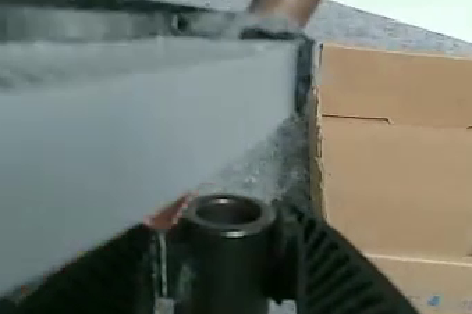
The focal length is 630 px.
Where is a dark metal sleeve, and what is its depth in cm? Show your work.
Pixel: (226, 231)
Endpoints: (176, 295), (268, 302)
Size in pixels = √((268 - 176)² + (302 - 295)²) = 92 px
Actual size ≈ 1.7 cm
Depth = focal length × actual size / size in pixels = 630 × 1.7 / 92 = 11.6 cm
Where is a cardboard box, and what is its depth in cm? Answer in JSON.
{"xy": [440, 150], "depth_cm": 37.1}
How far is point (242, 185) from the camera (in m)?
0.337
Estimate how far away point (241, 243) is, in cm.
10.9
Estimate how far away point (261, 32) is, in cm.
10.1
